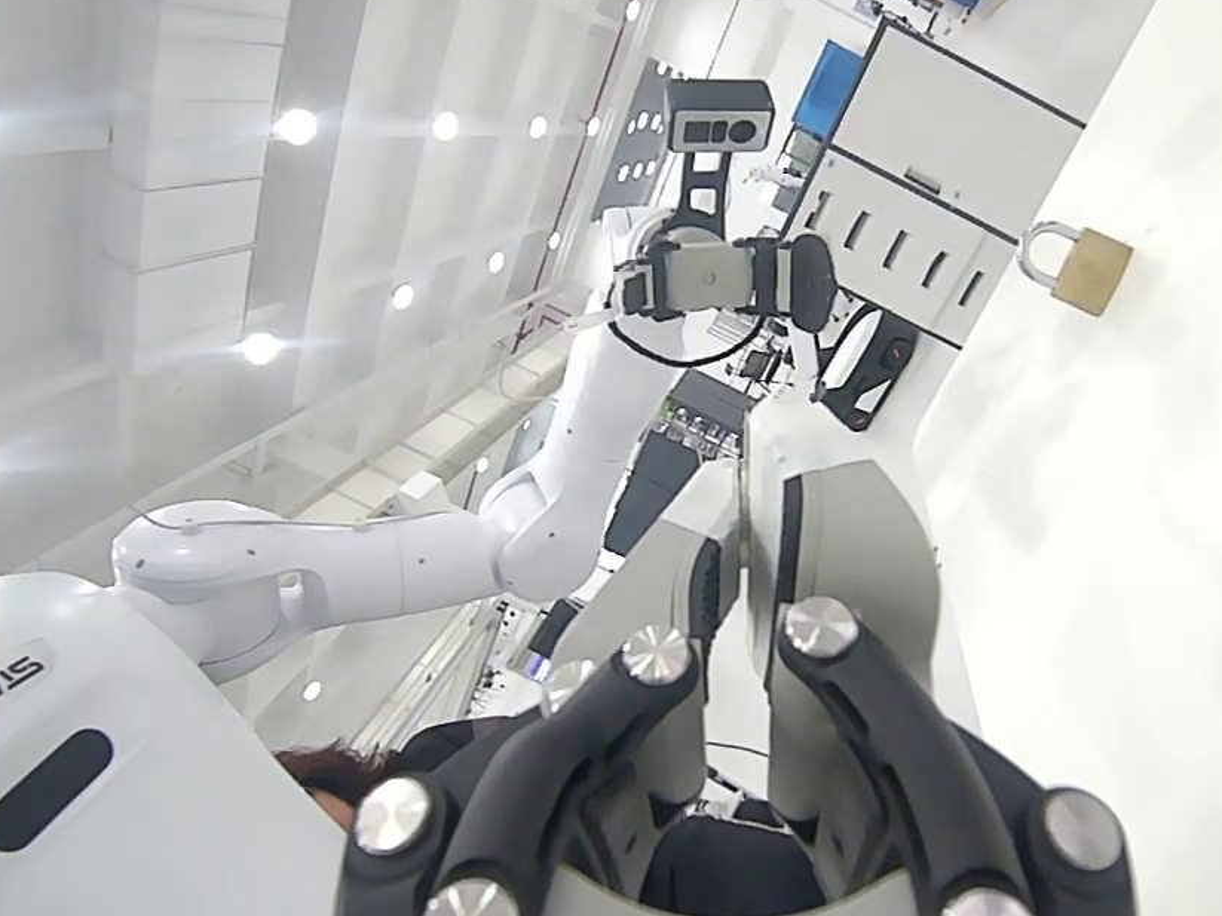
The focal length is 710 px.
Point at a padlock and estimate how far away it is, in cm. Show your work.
Location: (1095, 263)
Edge pixels: (1053, 295), (1084, 229)
Apparent span = √((1084 − 1053)² + (295 − 229)²) = 73 px
Real span ≈ 4.2 cm
Distance from the camera = focal length × real span ÷ apparent span = 710 × 4.2 ÷ 73 = 40.8 cm
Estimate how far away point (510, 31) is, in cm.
487.2
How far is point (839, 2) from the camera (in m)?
5.81
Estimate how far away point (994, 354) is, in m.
0.58
